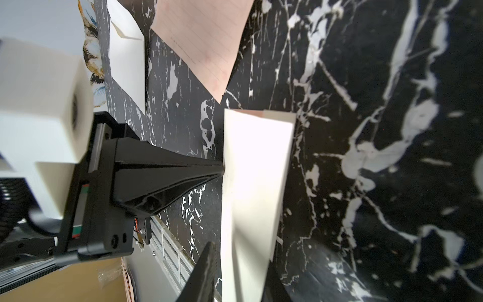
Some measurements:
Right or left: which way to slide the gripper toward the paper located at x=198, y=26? Left.
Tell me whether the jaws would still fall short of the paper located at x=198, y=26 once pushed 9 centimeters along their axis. Yes.
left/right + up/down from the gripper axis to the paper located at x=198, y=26 3.4 centimeters to the left and 11.5 centimeters up.
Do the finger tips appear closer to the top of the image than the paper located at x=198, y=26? No.
